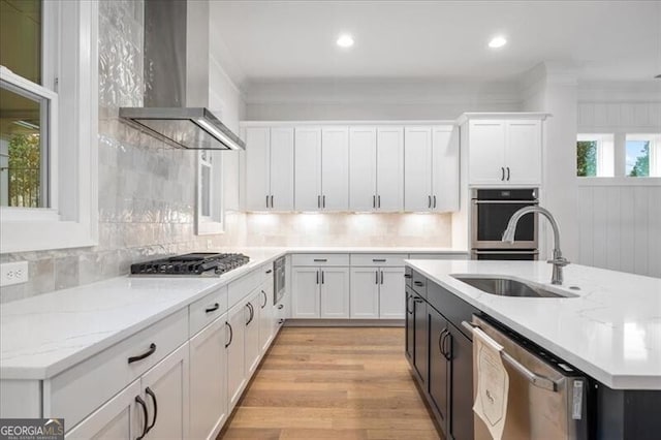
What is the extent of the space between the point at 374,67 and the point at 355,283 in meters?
2.69

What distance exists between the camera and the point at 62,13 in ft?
5.54

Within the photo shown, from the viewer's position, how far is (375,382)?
2830 millimetres

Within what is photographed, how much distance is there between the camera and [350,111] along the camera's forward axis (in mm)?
4996

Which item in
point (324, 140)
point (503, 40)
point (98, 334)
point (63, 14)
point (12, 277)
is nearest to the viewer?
point (98, 334)

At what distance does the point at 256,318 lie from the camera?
9.25 feet

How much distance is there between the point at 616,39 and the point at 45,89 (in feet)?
16.5

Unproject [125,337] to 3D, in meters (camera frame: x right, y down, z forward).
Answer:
(-0.61, 0.35, 1.05)

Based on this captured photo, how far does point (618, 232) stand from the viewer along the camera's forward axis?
4.93 metres

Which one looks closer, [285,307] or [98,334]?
[98,334]

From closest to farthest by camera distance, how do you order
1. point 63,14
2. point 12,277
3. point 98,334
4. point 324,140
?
1. point 98,334
2. point 12,277
3. point 63,14
4. point 324,140

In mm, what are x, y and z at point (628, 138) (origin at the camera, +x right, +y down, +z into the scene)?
(4172, -1135, 4988)

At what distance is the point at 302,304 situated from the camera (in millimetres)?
4402

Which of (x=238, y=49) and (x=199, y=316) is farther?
(x=238, y=49)

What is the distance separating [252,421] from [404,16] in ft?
11.7

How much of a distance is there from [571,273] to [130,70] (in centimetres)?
294

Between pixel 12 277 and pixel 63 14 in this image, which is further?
pixel 63 14

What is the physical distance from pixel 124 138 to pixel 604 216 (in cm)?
578

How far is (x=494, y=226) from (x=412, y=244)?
112 centimetres

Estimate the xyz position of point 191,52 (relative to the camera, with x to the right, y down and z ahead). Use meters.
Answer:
(-0.94, -1.14, 2.42)

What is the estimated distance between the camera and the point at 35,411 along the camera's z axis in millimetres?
804

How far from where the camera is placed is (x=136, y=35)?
2242mm

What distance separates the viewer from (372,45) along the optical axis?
388cm
